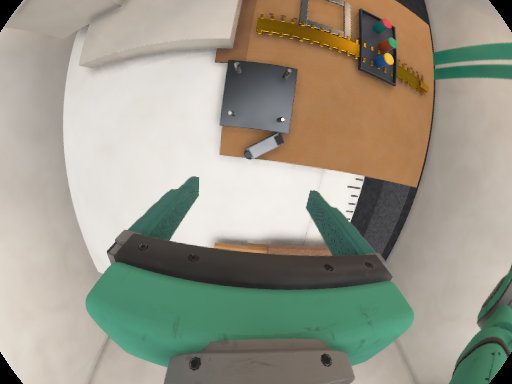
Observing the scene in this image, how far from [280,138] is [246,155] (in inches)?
3.60

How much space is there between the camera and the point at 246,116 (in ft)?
1.33

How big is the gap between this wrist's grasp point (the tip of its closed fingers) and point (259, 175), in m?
0.28

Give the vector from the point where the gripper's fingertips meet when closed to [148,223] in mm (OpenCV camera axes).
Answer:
(-66, 19, -108)

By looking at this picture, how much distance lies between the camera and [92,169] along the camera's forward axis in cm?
45.2

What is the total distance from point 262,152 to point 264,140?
3.0 centimetres

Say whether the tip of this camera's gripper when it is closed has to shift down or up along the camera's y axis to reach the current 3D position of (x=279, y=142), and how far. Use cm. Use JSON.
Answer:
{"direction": "up", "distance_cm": 11.8}

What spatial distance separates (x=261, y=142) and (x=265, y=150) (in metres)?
0.02

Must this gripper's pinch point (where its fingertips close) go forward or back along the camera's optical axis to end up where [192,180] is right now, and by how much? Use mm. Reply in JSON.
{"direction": "back", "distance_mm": 23}

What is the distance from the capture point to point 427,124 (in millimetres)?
407

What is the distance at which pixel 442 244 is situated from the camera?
3.038 feet

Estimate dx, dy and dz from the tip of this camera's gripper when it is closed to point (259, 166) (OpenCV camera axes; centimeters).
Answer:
(1.1, -6.8, 26.2)

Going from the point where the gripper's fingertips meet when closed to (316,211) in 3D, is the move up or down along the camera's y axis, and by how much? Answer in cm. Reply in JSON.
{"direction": "down", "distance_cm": 1.9}

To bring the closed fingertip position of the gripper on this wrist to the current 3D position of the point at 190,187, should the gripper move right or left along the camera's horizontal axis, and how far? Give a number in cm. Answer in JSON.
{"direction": "left", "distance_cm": 6.2}

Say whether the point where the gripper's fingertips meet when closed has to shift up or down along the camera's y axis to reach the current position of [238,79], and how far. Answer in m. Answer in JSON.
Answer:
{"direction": "up", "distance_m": 0.268}

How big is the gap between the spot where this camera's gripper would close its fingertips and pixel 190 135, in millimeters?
319

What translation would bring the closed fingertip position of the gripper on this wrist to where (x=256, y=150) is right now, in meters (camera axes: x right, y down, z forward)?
(0.003, -0.101, 0.220)

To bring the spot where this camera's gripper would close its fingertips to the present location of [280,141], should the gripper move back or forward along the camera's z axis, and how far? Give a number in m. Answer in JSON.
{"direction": "forward", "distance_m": 0.208}

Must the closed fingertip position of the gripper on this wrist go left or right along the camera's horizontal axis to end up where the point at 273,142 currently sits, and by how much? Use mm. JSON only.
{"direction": "right", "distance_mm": 44}

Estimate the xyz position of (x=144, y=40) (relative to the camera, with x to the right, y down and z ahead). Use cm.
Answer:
(-27.1, -36.9, 27.2)
